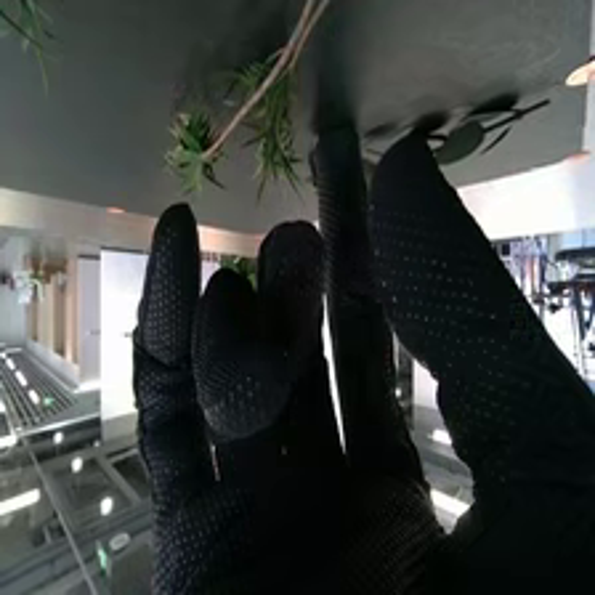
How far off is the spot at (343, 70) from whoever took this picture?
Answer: 10 cm.
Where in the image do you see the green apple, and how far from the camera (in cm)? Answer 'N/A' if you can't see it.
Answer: N/A
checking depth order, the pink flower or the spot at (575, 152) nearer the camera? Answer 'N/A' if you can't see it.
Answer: N/A
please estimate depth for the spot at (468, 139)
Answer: 14 cm.
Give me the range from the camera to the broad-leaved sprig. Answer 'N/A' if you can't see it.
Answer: 14 cm.
